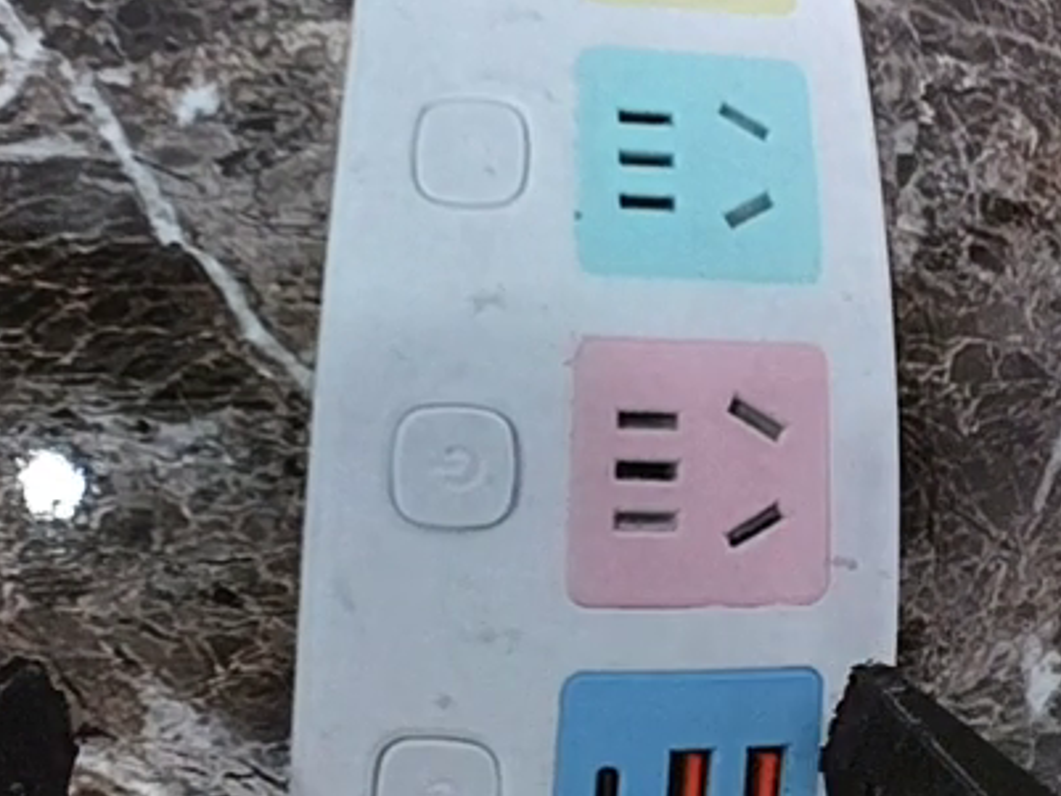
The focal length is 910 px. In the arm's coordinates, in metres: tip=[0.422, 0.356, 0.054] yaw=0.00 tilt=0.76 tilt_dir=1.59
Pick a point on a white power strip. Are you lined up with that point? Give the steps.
White power strip: pixel (599, 543)
Where the gripper would land if it went straight down: (454, 718)
Offset right in the picture: about 0.017 m
Offset up in the picture: about 0.021 m
Picture right, in the arm's axes = (cos(yaw), sin(yaw)) = (cos(0.00), sin(0.00)) = (1.000, 0.000)
Picture up, in the arm's axes = (-sin(yaw), cos(yaw)) = (0.000, 1.000)
Move = offset right * picture right + offset up * picture up = 0.017 * (1.000, 0.000) + 0.021 * (0.000, 1.000) = (0.017, 0.021) m
Goal = tip + move = (0.422, 0.356) + (0.017, 0.021) = (0.439, 0.377) m
Distance to move = sqrt(0.017^2 + 0.021^2) = 0.027 m
Lined up (within 0.02 m)? 0.027 >= 0.02, so no
